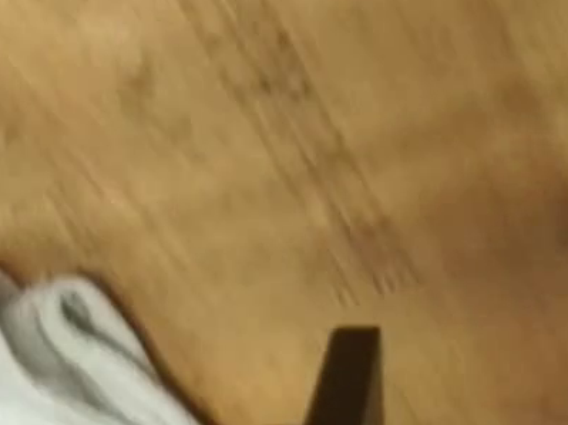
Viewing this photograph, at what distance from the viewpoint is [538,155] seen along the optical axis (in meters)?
0.228

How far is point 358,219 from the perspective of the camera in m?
0.246

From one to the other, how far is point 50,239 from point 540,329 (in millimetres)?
122

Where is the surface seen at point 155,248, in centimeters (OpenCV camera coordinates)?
(-3.0, 0.9, 26.4)

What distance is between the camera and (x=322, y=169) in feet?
0.802

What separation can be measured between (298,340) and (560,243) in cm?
7.0

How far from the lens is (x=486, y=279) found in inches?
9.49

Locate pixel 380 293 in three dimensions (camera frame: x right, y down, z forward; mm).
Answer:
(23, 20, 250)

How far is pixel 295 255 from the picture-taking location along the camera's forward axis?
9.98 inches

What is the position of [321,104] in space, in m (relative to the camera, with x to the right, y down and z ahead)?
(0.009, -0.025, 0.240)

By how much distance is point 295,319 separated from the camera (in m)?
0.259

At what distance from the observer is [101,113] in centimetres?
25.6

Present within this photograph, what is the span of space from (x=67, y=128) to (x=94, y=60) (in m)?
0.019

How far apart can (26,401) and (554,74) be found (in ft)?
0.481

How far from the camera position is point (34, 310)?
26.6 cm

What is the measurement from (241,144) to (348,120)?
0.026 meters

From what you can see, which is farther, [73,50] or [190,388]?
[190,388]

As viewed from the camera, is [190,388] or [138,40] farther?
[190,388]

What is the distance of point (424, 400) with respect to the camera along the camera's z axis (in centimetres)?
25.6
